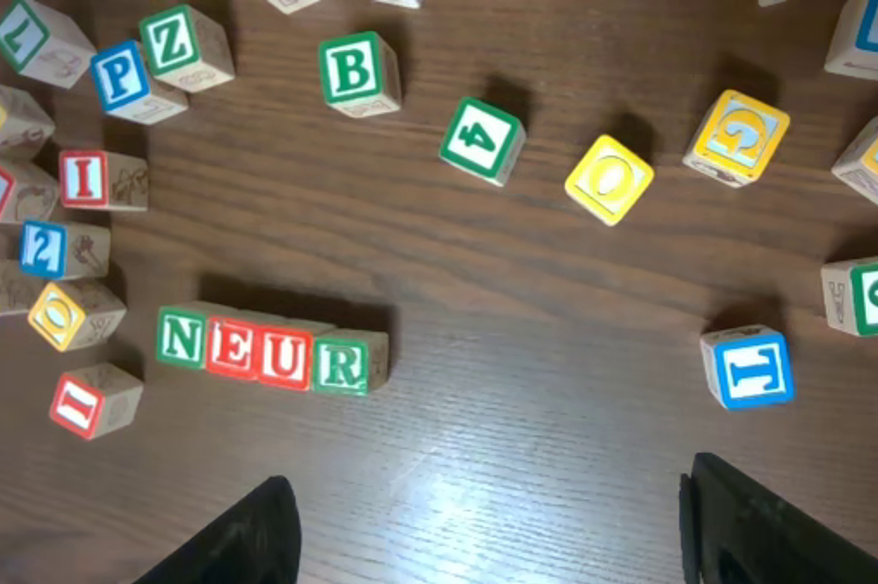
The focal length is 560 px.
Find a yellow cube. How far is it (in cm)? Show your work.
Pixel: (610, 178)
Edge pixels: (588, 208), (630, 153)
Span in pixels = sqrt((630 - 588)**2 + (208 - 153)**2) = 69 px
Actual span ~ 3.0 cm
Distance = focal length * actual span / span in pixels = 560 * 3.0 / 69 = 24.3 cm
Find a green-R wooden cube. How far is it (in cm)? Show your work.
Pixel: (484, 140)
Edge pixels: (470, 171), (498, 110)
Span in pixels = sqrt((498 - 470)**2 + (171 - 110)**2) = 67 px
Actual span ~ 3.0 cm
Distance = focal length * actual span / span in pixels = 560 * 3.0 / 67 = 25.1 cm
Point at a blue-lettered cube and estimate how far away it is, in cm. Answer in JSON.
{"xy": [745, 353], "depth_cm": 24.4}
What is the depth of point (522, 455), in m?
0.300
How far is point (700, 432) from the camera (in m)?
0.281
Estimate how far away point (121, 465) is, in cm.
35.2
